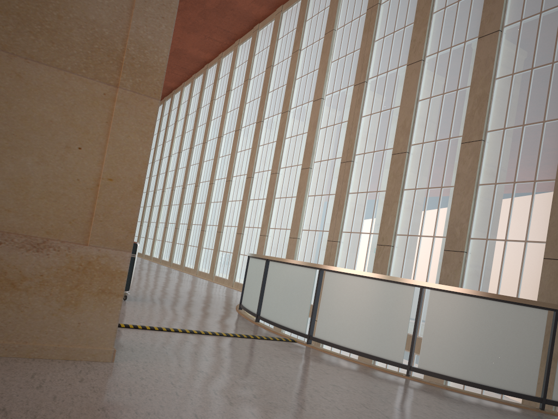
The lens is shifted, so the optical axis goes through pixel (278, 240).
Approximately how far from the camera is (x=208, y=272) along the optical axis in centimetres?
3326

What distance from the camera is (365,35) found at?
21.3 metres

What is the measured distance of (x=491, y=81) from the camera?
14951mm

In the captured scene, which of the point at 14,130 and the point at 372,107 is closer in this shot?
the point at 14,130

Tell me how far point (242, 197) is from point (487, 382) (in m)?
23.1

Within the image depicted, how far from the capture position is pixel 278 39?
97.4 ft

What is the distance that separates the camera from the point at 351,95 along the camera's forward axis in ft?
71.4

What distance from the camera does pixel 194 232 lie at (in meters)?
37.2

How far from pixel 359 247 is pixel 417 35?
331 inches

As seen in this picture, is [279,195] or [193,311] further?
[279,195]

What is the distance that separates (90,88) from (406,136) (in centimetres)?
1392

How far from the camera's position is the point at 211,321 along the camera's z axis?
11498 mm

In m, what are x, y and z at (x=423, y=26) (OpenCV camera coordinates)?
(5.44, -8.06, 18.12)

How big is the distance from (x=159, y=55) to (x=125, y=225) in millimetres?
2309

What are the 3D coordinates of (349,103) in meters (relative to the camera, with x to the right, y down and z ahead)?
(3.19, -6.22, 21.80)

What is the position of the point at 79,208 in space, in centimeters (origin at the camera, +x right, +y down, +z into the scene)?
(-252, -42, 608)

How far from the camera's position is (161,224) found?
45.9 metres

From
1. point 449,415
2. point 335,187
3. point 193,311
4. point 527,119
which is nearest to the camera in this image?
point 449,415

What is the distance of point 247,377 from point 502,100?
1236cm

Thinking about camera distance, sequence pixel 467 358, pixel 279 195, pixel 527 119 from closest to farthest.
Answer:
1. pixel 467 358
2. pixel 527 119
3. pixel 279 195

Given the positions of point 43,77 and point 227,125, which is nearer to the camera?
point 43,77

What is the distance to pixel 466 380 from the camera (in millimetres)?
8334

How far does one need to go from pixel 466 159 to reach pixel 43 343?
1342 cm
